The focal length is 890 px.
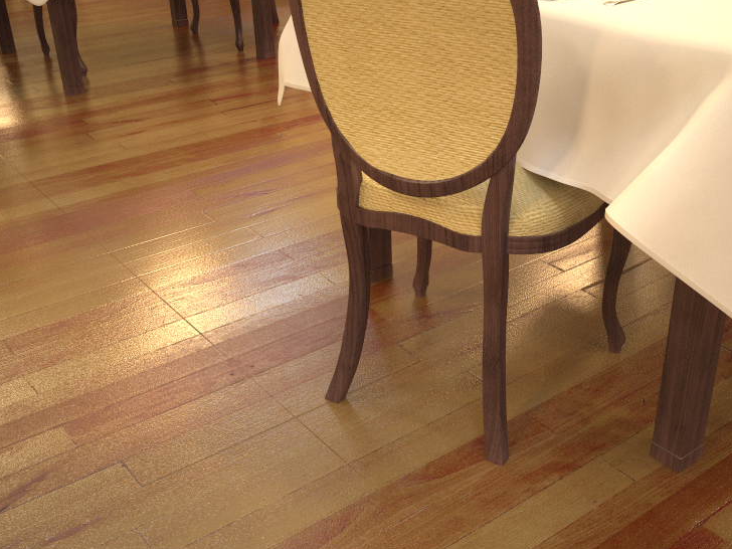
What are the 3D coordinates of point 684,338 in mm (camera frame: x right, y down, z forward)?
(525, 105, 1445)

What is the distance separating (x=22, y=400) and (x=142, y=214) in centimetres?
92

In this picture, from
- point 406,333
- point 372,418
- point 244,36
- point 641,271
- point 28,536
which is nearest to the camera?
point 28,536

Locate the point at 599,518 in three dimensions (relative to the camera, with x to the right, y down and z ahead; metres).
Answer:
(0.39, 0.40, 1.46)

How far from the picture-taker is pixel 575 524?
1.45m

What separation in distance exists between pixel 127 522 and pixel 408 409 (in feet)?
1.83

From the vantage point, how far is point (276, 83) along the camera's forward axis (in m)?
3.84

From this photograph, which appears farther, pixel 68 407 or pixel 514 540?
pixel 68 407

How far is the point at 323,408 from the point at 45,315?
2.57ft

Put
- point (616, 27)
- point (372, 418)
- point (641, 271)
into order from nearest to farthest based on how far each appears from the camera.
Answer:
point (616, 27), point (372, 418), point (641, 271)

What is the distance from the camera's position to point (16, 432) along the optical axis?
5.70 ft

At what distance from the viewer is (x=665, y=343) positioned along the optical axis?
6.31ft

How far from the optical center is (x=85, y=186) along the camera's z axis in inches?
112

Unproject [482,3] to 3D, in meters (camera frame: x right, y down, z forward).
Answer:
(0.16, -0.38, 1.25)

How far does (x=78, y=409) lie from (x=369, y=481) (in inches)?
24.6

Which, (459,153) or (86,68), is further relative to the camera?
(86,68)

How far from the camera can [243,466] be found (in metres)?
1.62

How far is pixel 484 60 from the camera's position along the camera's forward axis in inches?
51.1

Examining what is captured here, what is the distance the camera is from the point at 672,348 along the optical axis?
1.47 m

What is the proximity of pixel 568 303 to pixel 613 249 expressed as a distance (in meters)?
0.32

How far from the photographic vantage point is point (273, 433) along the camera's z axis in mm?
1700

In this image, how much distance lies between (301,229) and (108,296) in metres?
0.57

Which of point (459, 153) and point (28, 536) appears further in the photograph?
point (28, 536)
